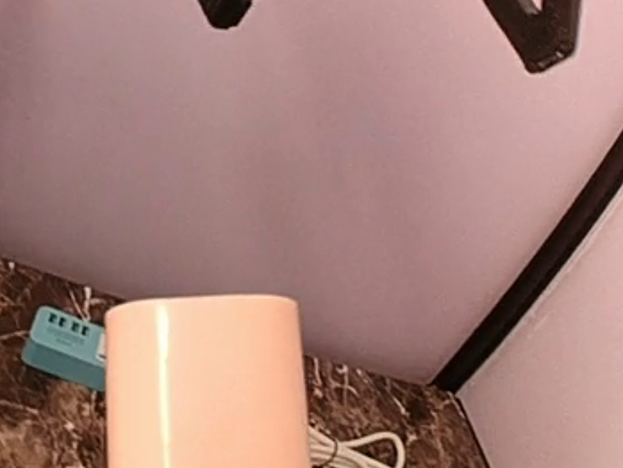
How far back from the lens is the surface at [529, 313]?
I'd estimate 80.6 cm.
From this vantage point, how far off is the surface at [515, 320]?
The camera is 81.7 cm from the surface at [515, 320].
Along the viewing direction, how far away is the surface at [513, 295]?
Estimated at 81.3 cm.
Can you tell how far the surface at [459, 454] is from the camera?
Maybe 71.5 cm.
Quick one: depth of the surface at [59, 379]?
I'd say 49.0 cm.
please estimate depth for the surface at [518, 125]
I'd estimate 67.8 cm.
Could you estimate how far the surface at [372, 436] is from the camera?
Its depth is about 60.3 cm.
Estimate the real-world distance between the surface at [459, 454] and the surface at [372, 436].
Around 17.9 cm, point to point.
